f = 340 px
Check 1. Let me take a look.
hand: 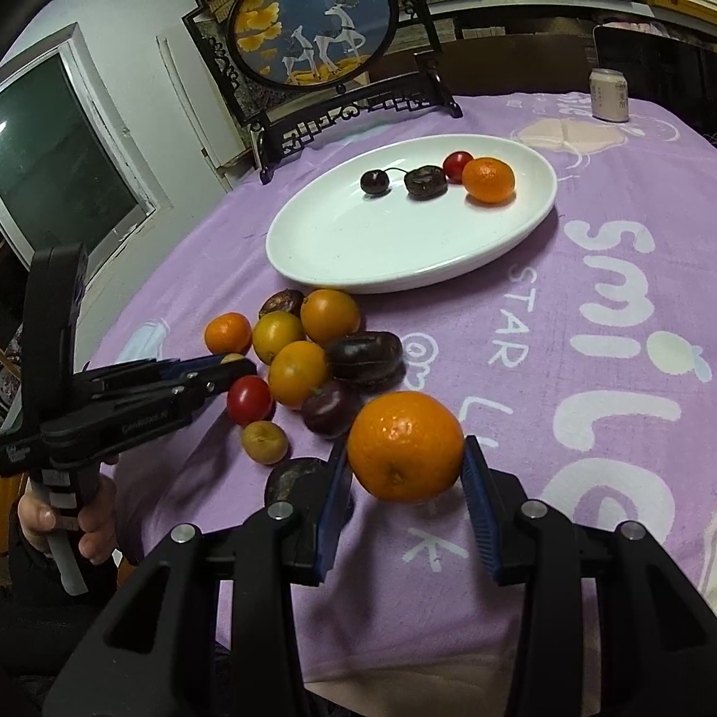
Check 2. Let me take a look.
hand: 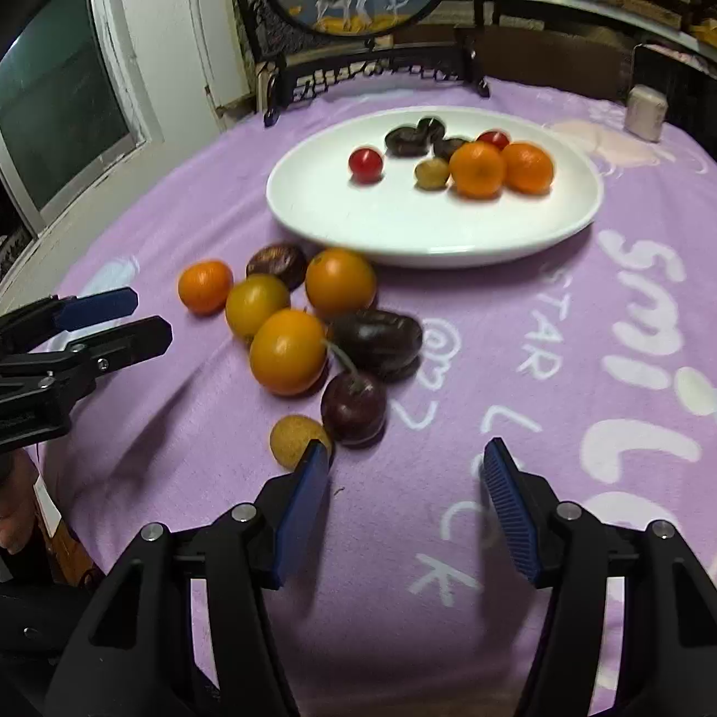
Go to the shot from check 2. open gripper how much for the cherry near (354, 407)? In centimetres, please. About 2.7 centimeters
